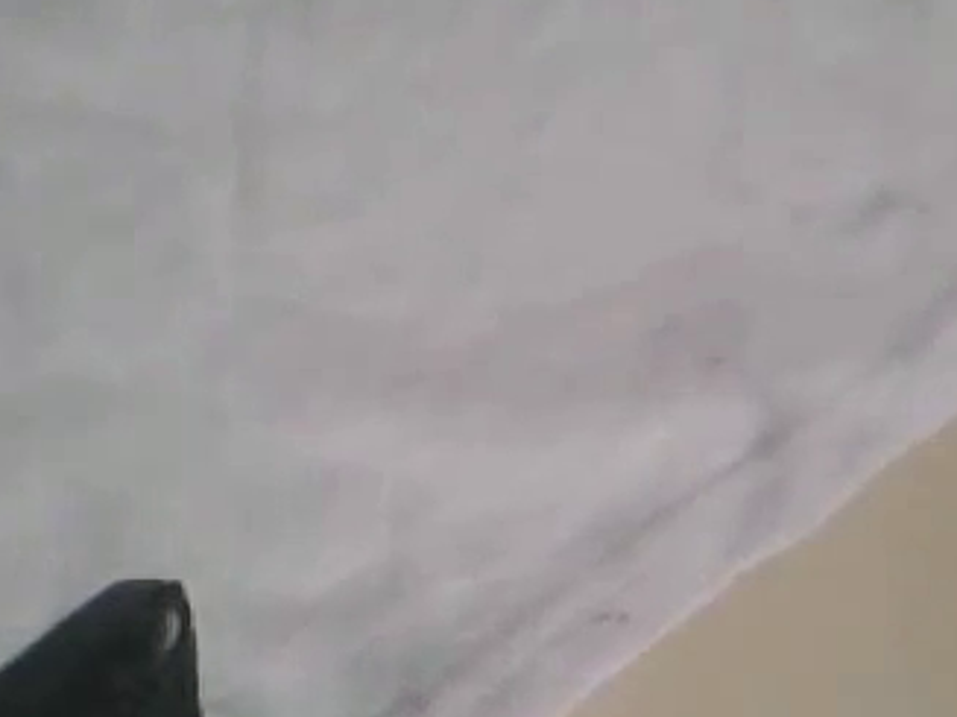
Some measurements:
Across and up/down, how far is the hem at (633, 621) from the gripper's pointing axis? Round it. right by 1 cm, then down by 8 cm
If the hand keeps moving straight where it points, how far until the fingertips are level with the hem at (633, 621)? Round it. 14 cm
